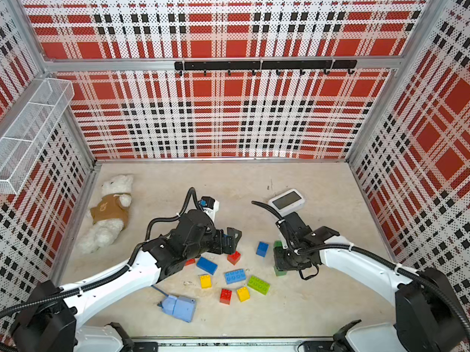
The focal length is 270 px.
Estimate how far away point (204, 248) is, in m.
0.680
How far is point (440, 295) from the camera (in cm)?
40.9
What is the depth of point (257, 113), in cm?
111.0
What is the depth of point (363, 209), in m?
1.063
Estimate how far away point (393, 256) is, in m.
0.994
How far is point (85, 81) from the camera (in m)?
0.978
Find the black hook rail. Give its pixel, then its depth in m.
(326, 66), 0.913 m
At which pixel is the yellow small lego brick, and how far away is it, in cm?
(243, 293), 84.8 cm
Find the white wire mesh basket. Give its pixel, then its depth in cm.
(4, 171), 69.4 cm
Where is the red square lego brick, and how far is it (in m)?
(226, 296), 0.819 m
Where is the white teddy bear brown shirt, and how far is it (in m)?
(109, 218), 0.948 m
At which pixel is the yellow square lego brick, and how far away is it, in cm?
(205, 281), 86.7 cm
